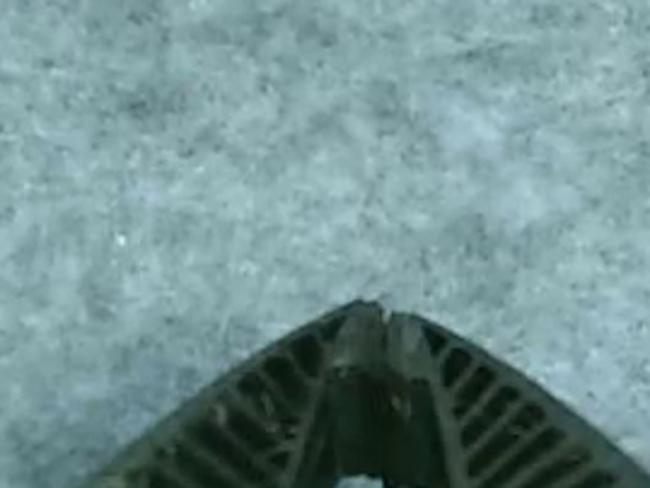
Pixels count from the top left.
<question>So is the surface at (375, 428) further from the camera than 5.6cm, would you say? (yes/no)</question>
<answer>yes</answer>
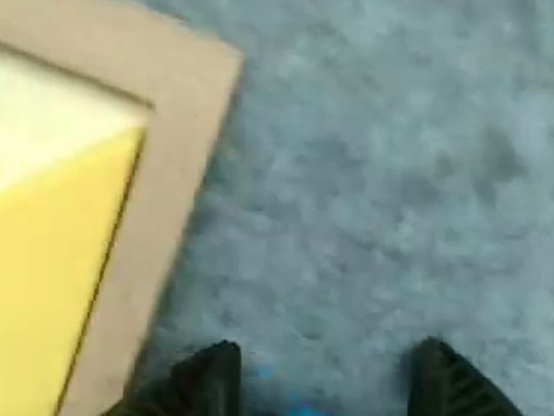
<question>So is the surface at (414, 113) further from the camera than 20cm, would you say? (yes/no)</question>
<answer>no</answer>
